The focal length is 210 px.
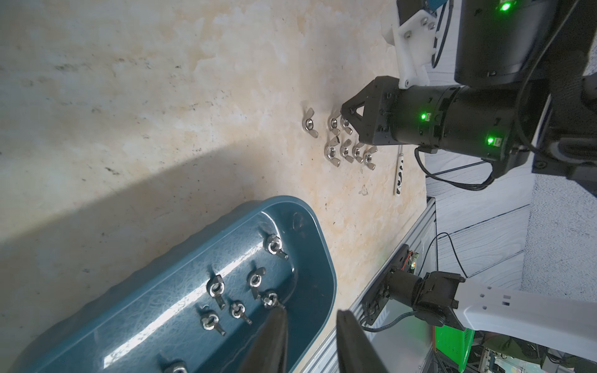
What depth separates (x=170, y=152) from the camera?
0.581 feet

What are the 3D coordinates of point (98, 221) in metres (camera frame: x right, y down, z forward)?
(-0.150, 0.017, 0.152)

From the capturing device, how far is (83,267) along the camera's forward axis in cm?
14.9

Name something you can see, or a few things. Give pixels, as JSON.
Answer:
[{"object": "wing nut", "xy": [345, 124]}]

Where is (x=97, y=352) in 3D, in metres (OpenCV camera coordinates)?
(-0.157, 0.111, 0.158)

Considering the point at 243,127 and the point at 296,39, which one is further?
the point at 296,39

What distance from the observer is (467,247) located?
0.664 meters

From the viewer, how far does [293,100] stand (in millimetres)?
256

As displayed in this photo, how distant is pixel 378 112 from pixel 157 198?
218mm

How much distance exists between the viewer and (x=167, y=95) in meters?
0.171

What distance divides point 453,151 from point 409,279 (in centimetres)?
32.3

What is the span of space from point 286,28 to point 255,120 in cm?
10.9

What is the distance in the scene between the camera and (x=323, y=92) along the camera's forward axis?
0.288 metres

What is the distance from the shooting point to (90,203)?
14.8cm

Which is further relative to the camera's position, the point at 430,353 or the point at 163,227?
the point at 430,353

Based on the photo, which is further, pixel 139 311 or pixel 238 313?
pixel 238 313

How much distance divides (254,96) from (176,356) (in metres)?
0.250

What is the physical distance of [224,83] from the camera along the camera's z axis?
0.655 ft
